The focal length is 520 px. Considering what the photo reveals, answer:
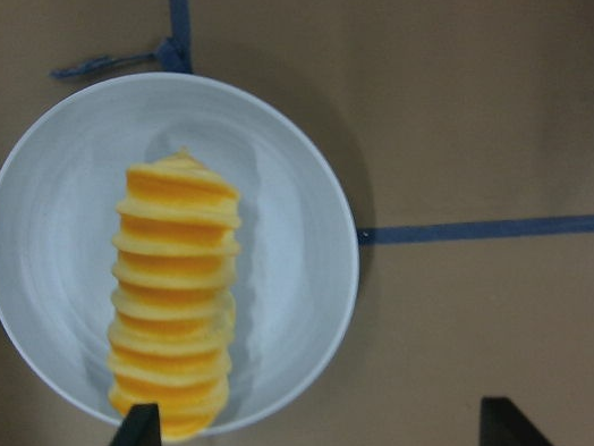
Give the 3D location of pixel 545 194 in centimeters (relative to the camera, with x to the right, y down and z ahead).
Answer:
(13.5, -1.5, 28.8)

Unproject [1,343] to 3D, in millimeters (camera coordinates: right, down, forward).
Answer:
(-182, 74, 318)

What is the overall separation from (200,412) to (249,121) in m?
0.154

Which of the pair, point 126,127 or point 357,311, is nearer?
point 126,127

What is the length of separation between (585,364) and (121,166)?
0.289m

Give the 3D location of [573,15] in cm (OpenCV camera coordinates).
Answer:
(13.9, -10.5, 26.6)

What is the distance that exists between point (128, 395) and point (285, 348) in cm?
8.8

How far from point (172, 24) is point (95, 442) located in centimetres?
25.9

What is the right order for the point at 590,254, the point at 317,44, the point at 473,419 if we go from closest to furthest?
the point at 317,44, the point at 590,254, the point at 473,419

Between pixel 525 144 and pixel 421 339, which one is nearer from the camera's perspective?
pixel 525 144

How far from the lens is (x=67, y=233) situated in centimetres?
29.4

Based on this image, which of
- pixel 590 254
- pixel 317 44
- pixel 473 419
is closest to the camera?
pixel 317 44

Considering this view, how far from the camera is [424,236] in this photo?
11.60 inches

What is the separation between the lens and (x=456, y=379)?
1.031 feet

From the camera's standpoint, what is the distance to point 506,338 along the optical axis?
0.307m

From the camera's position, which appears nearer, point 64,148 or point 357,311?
point 64,148

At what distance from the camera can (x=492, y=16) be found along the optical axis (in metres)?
0.267

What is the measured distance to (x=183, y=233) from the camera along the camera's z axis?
253 mm

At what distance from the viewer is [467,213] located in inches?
11.46

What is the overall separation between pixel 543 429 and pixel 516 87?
20.3 centimetres

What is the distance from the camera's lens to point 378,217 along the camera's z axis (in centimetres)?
29.3

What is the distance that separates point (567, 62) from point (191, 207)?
0.205 m

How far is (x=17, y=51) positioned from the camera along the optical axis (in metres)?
0.277
